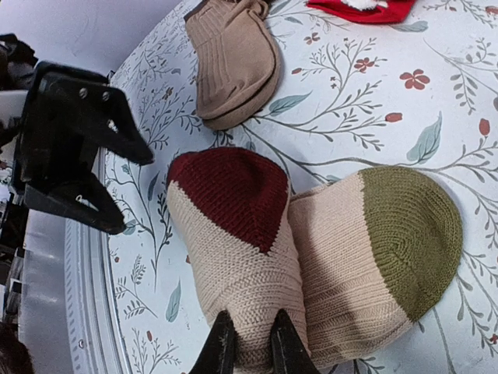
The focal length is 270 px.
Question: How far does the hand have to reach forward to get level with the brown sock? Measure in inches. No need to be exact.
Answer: 7 inches

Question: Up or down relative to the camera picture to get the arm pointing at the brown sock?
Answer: Up

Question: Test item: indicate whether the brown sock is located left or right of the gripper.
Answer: Left

